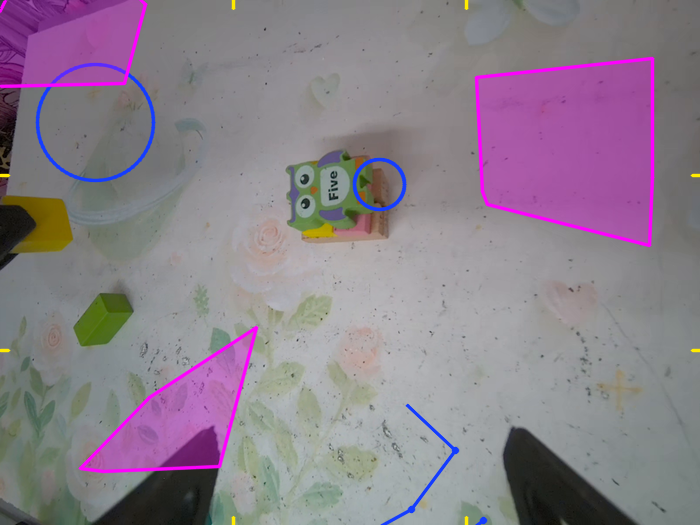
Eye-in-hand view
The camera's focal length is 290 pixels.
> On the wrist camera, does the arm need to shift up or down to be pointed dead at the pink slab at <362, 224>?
up
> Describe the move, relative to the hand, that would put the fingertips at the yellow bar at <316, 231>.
left by 37 millimeters, up by 7 millimeters, forward by 180 millimeters
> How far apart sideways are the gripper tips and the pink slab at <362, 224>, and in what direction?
right by 2 millimeters
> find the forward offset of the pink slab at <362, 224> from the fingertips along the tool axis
168 millimeters
